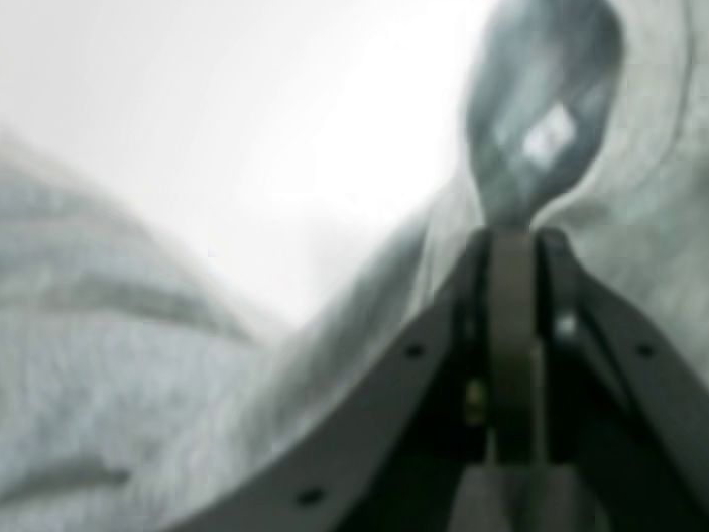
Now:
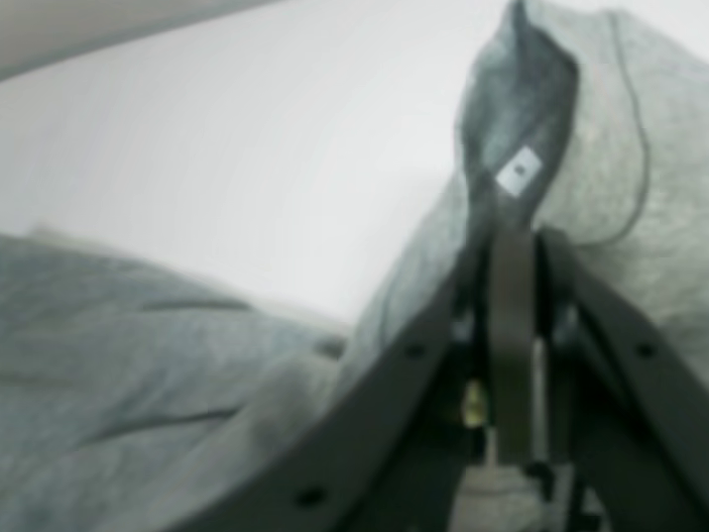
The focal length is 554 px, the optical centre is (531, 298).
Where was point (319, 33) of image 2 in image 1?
out of view
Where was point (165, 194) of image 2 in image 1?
[155, 33]
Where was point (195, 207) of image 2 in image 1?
[191, 46]
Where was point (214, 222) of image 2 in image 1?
[216, 64]
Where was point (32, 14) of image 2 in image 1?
out of view
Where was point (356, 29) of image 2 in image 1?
out of view
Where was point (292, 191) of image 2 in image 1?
[315, 2]
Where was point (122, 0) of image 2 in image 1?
out of view
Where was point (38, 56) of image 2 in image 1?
out of view
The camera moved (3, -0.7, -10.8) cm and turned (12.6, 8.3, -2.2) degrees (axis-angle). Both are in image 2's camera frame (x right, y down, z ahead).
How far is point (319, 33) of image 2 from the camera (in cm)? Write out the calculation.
Match in image 1: out of view, so can't triangulate
Estimated depth ≈ 39.5 cm
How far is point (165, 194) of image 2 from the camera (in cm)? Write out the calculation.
Match in image 1: (155, 33)
Lens distortion: small
With the camera's turn undone = (155, 33) rotated by (-12.6, -8.3, 2.2) degrees = (73, 134)
Parallax in x = 73 − 165 = -92 px
Pixels from centre = 73 − 531 = -458 px
Depth = (focal length × move right − pixels from centre × move ahead) / parallax = (554 × 3 − (-458) × (-10.8)) / (-92) = (1662 − 4946.4) / (-92) = -3284.4 / (-92) = 35.7 cm
